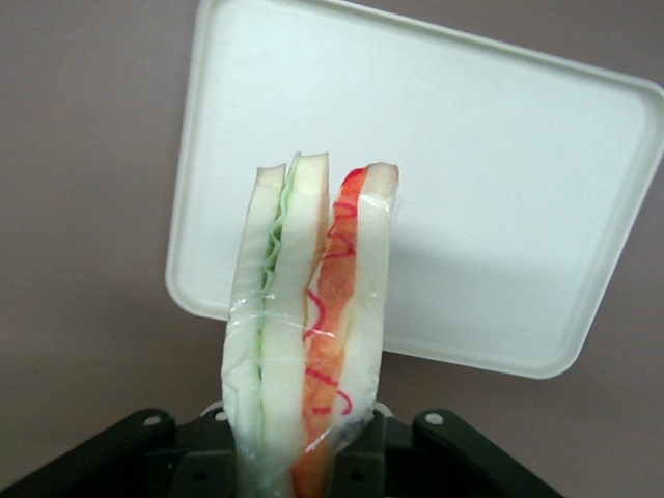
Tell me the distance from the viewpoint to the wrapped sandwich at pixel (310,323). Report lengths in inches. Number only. 4.3
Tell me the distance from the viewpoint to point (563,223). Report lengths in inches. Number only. 13.6
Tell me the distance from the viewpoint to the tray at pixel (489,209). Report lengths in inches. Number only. 13.4
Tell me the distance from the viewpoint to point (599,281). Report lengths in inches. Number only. 14.1
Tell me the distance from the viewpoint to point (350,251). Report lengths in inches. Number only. 4.6
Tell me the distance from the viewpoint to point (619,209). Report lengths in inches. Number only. 13.5
